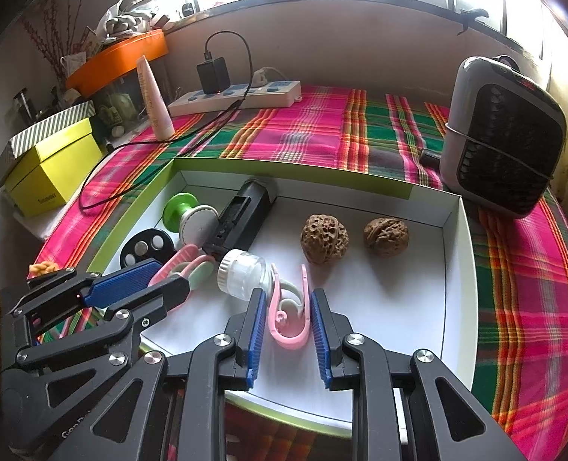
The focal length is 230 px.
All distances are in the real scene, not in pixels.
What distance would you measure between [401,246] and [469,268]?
4.5 centimetres

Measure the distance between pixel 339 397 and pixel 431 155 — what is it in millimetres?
231

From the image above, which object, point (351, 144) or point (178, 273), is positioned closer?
point (178, 273)

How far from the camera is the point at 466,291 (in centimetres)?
9.3

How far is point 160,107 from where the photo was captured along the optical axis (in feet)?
0.898

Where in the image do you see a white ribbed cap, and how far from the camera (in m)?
(243,276), 0.118 m

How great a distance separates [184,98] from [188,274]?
41.1cm

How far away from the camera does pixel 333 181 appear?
153 millimetres

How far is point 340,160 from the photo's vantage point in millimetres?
211

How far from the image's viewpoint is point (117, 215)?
0.692 feet

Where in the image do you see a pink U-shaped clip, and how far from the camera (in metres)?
(181,259), 0.140 metres

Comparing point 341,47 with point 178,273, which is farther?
point 341,47

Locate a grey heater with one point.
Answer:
[501, 136]

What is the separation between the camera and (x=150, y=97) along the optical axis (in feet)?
0.835

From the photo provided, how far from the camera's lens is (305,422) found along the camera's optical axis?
0.217ft

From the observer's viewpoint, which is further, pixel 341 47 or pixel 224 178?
pixel 341 47

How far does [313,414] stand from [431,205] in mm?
148

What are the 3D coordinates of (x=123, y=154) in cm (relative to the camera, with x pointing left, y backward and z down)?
(28.0, -31.6, -13.6)

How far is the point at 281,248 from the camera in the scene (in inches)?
6.10

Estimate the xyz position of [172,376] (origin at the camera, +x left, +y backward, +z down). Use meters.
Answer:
(0.038, -0.060, 0.049)
